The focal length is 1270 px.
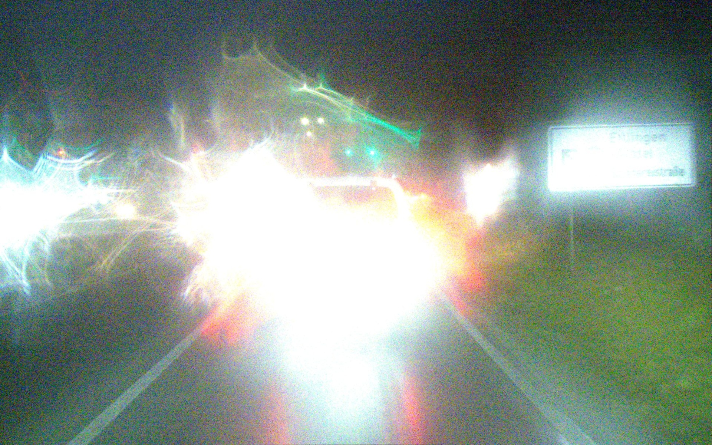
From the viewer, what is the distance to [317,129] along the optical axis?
13830 millimetres

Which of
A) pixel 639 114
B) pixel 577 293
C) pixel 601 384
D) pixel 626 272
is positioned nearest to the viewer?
pixel 601 384

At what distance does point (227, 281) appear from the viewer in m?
13.7

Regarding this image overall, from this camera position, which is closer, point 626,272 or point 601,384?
point 601,384

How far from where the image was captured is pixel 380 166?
545 inches

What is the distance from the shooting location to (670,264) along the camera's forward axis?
1434 centimetres

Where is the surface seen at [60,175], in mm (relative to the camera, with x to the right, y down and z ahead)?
(-14581, -2091, 63229)

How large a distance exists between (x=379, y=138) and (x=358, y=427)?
3122 millimetres

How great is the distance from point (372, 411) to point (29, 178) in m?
52.0

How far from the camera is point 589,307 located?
14.6 m

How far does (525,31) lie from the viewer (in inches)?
682

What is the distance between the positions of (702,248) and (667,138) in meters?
2.94

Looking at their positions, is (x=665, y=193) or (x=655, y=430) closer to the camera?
(x=655, y=430)

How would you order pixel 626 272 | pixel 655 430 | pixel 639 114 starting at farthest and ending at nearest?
1. pixel 639 114
2. pixel 626 272
3. pixel 655 430

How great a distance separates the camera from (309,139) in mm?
13859

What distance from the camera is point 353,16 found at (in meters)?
13.8

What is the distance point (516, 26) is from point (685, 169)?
3.01 metres

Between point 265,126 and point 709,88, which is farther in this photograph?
point 709,88

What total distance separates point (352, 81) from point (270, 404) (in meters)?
3.59

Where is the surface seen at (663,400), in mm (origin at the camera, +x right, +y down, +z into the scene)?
(2212, 1295, 9081)

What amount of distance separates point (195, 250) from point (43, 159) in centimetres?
5144

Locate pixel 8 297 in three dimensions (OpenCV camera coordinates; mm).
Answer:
(-5158, 1180, 18979)

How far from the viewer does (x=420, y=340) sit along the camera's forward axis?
1376 centimetres
